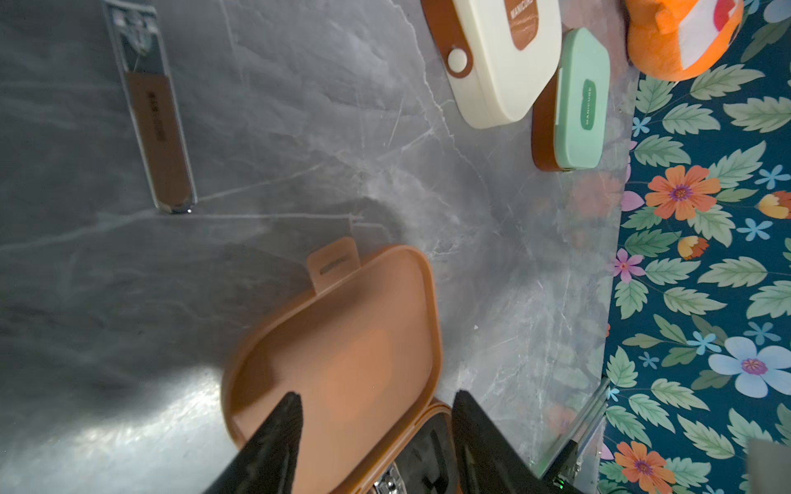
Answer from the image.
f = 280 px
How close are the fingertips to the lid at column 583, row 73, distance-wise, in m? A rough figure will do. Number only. 0.31
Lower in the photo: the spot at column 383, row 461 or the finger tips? the spot at column 383, row 461
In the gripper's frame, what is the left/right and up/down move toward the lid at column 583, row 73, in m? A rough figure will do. 0.18 right; 0.11 up
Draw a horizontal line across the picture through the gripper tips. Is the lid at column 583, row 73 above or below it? above
